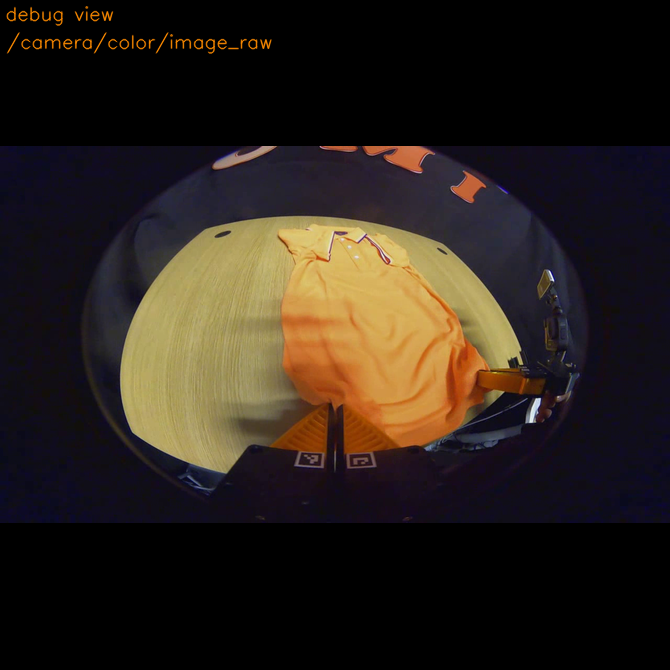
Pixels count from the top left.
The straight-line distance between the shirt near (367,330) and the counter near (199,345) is 9.3 in.
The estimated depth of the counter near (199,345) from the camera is 6.8 in.
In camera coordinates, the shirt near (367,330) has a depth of 8.9 in.
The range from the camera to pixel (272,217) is 17.5 in.
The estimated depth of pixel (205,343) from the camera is 6.9 in.
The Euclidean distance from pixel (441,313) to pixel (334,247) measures 11.3 in.
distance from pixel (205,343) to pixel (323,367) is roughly 6.4 in
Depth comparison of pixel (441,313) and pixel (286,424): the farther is pixel (441,313).
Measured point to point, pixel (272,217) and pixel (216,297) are 19.5 in apart.
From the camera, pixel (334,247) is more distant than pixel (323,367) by 6.1 in.
